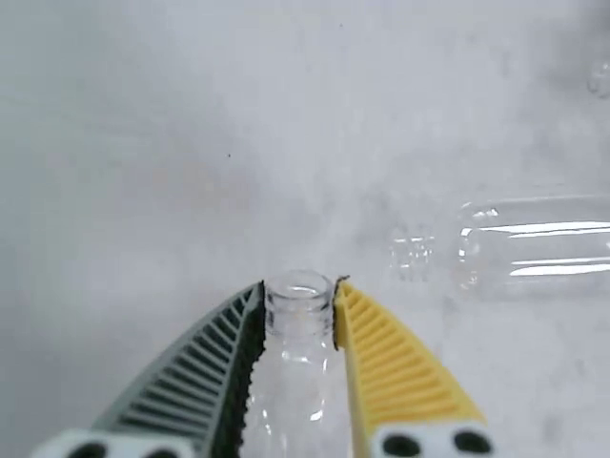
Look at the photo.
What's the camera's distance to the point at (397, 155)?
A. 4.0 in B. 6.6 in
B
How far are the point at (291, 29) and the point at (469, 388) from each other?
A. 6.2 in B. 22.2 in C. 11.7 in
A
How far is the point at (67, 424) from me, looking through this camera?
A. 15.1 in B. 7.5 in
B
